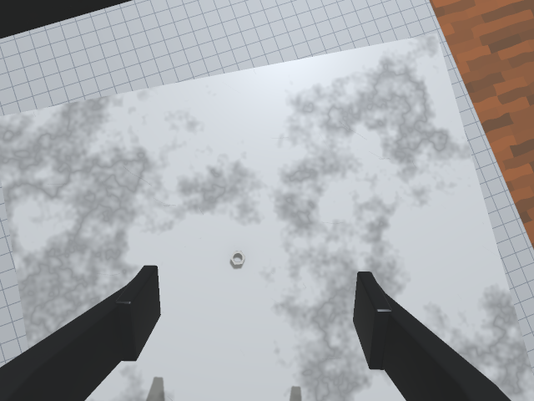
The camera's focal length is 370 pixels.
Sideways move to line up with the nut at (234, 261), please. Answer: left by 0.9in
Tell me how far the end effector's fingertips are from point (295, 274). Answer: 4.7in
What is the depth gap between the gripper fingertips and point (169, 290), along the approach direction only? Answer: 3.8in
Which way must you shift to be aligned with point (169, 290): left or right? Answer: left
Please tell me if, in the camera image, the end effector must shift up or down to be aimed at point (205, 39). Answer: up
